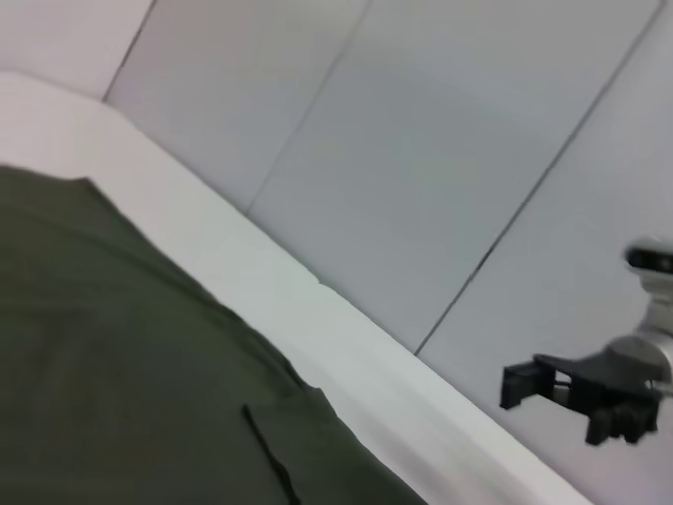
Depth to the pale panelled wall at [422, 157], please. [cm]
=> It's roughly 93.7 centimeters from the lens.
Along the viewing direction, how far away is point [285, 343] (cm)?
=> It's roughly 68.5 centimeters from the lens.
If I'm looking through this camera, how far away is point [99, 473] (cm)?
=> Close to 36.1 centimeters.
